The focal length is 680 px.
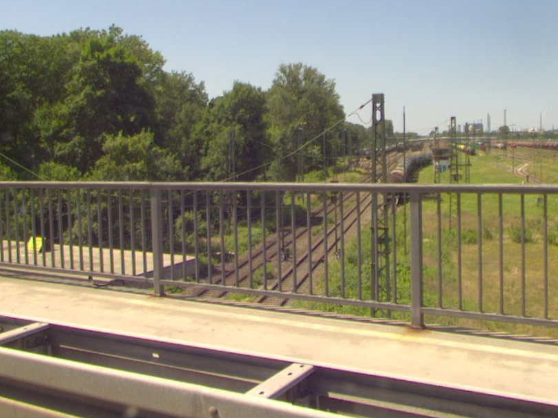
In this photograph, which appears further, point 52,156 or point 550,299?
point 52,156

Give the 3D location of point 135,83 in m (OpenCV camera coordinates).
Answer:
(-15.43, -12.93, 70.89)

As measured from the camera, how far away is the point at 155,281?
7.12 meters

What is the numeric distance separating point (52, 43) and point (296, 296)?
139 feet

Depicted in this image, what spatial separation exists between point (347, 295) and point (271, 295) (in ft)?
21.0

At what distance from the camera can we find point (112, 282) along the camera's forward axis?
6647 millimetres

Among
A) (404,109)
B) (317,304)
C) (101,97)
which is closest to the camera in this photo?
(317,304)

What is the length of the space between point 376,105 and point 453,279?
23.0 meters

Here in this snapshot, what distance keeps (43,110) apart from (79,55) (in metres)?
7.75

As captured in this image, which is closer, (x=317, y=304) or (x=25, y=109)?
(x=317, y=304)

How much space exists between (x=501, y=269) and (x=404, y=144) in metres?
11.4

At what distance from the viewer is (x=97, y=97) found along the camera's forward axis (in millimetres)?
64947

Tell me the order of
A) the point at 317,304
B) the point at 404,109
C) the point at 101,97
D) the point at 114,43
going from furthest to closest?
the point at 114,43, the point at 101,97, the point at 404,109, the point at 317,304

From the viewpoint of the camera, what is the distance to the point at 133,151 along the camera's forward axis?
51157 millimetres

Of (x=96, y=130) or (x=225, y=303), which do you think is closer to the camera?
(x=225, y=303)

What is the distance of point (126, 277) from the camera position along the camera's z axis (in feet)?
20.5

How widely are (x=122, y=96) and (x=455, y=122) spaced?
3351 centimetres

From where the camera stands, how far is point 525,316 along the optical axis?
3805 cm

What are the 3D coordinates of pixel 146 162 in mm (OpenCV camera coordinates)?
(-10428, -3514, 52631)

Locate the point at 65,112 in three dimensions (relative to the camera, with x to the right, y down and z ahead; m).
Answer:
(-21.53, -9.37, 66.78)

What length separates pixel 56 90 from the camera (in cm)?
7279

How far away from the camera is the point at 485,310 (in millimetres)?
38587

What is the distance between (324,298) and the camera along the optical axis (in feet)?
134
